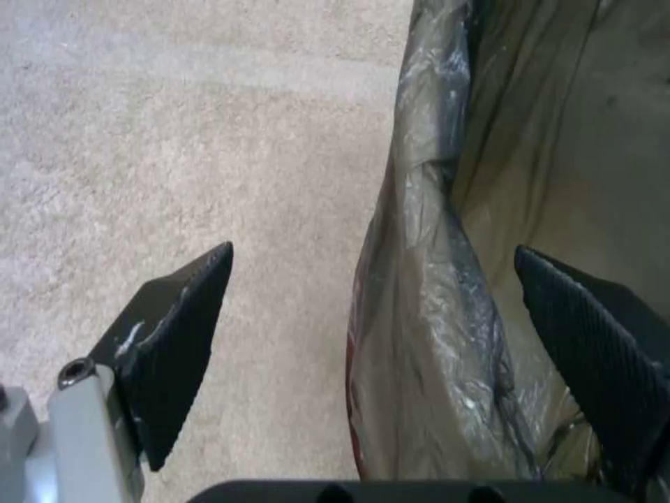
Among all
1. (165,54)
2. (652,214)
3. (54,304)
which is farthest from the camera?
(165,54)

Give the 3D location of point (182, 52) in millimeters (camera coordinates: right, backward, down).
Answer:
(-171, -382, -171)

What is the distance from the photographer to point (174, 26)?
1.290ft

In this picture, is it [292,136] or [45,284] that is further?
[292,136]

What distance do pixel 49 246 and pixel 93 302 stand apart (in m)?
0.06

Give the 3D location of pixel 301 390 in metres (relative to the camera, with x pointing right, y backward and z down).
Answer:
(-0.027, -0.283, 0.083)

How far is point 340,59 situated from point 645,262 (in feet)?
1.09

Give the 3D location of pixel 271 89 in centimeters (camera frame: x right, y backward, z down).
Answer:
(-7.1, -38.5, -14.0)

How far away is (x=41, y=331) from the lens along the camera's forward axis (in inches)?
10.59

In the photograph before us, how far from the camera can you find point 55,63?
0.35 meters

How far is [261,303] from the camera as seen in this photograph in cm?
30.1

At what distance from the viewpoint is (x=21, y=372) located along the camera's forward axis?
0.26m

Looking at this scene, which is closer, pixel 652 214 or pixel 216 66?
pixel 652 214

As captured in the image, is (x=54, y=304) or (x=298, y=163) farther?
(x=298, y=163)

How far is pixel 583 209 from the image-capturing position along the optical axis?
22.2 centimetres

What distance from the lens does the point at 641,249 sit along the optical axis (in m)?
0.21

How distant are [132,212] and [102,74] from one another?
13.6 cm

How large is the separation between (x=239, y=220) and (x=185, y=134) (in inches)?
3.69

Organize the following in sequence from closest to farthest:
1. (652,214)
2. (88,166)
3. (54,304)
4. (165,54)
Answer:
(652,214), (54,304), (88,166), (165,54)

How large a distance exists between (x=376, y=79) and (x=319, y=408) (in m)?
0.29

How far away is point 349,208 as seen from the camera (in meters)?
0.35

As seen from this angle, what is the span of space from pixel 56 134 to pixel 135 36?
0.390 ft

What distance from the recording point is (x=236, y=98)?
0.37 metres
